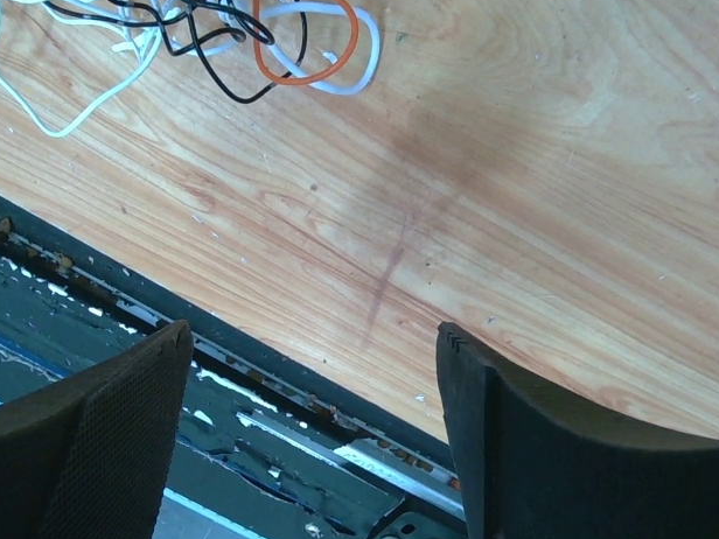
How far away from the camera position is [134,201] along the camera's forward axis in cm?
22.4

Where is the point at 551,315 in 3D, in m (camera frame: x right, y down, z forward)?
(0.082, 0.020, 0.218)

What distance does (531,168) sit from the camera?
18.8 centimetres

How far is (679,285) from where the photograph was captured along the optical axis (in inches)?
7.94

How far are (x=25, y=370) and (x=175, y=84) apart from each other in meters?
0.212

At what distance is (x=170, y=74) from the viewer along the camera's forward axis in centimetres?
19.1

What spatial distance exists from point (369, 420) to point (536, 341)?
104 mm

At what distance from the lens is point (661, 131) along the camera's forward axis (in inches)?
6.86

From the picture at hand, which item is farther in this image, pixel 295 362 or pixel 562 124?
pixel 295 362

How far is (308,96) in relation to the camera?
187 millimetres

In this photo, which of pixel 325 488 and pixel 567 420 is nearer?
pixel 567 420

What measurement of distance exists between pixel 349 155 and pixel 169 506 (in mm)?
286

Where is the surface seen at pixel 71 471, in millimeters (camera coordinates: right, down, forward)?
(-46, 33, 78)

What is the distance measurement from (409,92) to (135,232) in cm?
14.2

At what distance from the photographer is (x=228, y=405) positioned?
0.934ft

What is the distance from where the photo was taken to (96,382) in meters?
0.093

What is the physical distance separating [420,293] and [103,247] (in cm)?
15.5

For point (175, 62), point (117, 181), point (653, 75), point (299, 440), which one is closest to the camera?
point (653, 75)

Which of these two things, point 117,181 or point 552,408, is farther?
point 117,181

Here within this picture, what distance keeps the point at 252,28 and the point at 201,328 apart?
0.154 meters

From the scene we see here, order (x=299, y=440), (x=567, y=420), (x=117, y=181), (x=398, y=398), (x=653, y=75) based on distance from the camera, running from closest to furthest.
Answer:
(x=567, y=420)
(x=653, y=75)
(x=117, y=181)
(x=398, y=398)
(x=299, y=440)

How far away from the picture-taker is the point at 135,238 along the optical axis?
0.769 feet

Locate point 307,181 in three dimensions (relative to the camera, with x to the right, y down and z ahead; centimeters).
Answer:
(-2.2, -3.6, 20.5)
